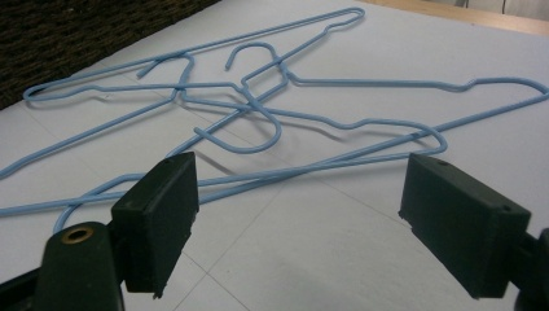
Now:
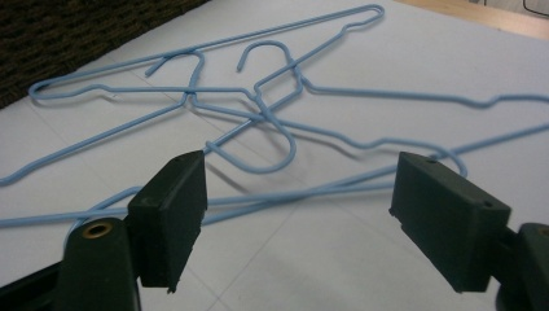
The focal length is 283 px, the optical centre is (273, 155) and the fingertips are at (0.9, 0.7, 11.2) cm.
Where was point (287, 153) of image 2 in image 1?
[273, 136]
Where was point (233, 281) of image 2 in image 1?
[222, 256]
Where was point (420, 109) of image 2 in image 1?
[401, 94]
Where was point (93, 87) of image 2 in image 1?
[86, 88]
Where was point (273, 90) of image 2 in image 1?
[260, 84]
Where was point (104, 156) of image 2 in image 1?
[95, 149]
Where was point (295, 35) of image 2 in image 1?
[281, 37]
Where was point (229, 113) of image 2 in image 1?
[218, 105]
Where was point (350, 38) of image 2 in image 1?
[332, 37]
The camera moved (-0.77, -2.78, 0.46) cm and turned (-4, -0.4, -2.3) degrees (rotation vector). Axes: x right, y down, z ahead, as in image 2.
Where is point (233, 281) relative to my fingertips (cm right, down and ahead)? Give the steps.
Same point in image 1: (222, 256)
Lens distortion: small
Corrected for the turn = (222, 256) rotated by (4, 0.4, 2.3) degrees = (222, 232)
Parallax in y = 232 − 281 = -49 px
Pixels from centre = 232 − 155 = 77 px
Depth = (focal length × move down − pixels from centre × move ahead) / parallax = (283 × (-2.78) − 77 × 0.46) / (-49) = (-786.74 − 35.42) / (-49) = -822.16 / (-49) = 16.8 cm
Right of the camera = (x − centre x) × depth / focal length = (233 − 273) × 16.8 / 283 = -2.4 cm
Down from the camera = (y − centre y) × depth / focal length = (281 − 155) × 16.8 / 283 = 7.5 cm
Offset = (right, down, depth) − fingertips = (-2.4, 7.5, 16.8) − (0.9, 0.7, 11.2) = (-3.3, 6.8, 5.6) cm
Between the fingers? no
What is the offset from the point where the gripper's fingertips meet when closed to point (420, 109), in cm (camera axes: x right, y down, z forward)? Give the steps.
Same point in image 1: (401, 94)
Lens distortion: small
Corrected for the turn = (401, 94) rotated by (4, 0.4, 2.3) degrees = (408, 78)
Parallax in y = 78 − 109 = -31 px
Pixels from centre = 78 − 155 = -77 px
Depth = (focal length × move down − pixels from centre × move ahead) / parallax = (283 × (-2.78) − (-77) × 0.46) / (-31) = (-786.74 − (-35.42)) / (-31) = -751.32 / (-31) = 24.2 cm
Right of the camera = (x − centre x) × depth / focal length = (420 − 273) × 24.2 / 283 = 12.6 cm
Down from the camera = (y − centre y) × depth / focal length = (109 − 155) × 24.2 / 283 = -3.9 cm
Offset = (right, down, depth) − fingertips = (12.6, -3.9, 24.2) − (0.9, 0.7, 11.2) = (11.7, -4.6, 13.0) cm
Between the fingers? no
